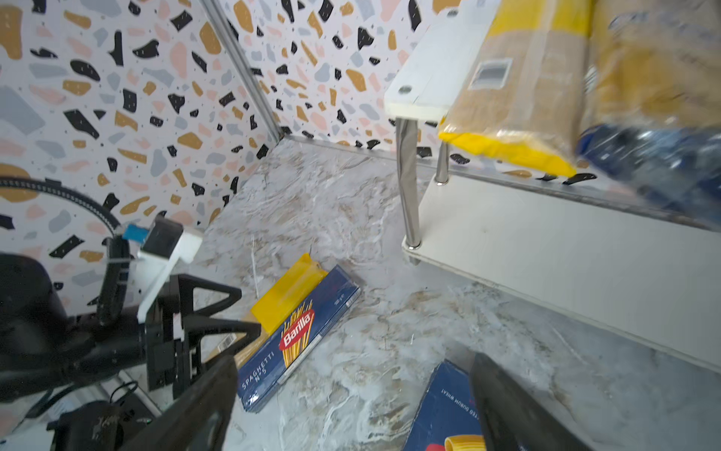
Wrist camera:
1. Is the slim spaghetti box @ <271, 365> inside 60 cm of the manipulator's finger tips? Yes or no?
Yes
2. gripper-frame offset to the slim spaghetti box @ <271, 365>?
Left: 14.7 cm / down: 31.3 cm / forward: 22.8 cm
